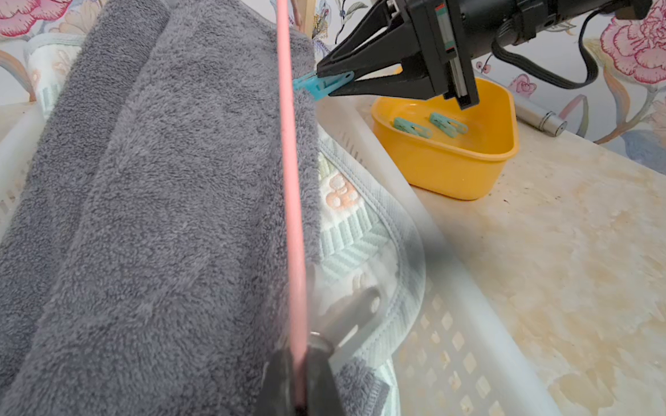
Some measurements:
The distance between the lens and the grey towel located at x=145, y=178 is 17.6 cm.
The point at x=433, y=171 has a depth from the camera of 43.2 cm.
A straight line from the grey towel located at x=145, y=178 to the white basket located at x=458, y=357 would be 17.0 cm long.
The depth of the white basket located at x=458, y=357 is 19.9 cm.
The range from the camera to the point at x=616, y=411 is 29.6 cm.
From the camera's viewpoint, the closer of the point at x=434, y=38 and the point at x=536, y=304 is the point at x=434, y=38.
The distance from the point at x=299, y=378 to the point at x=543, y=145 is 61.1 cm.
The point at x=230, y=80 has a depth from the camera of 24.1 cm.
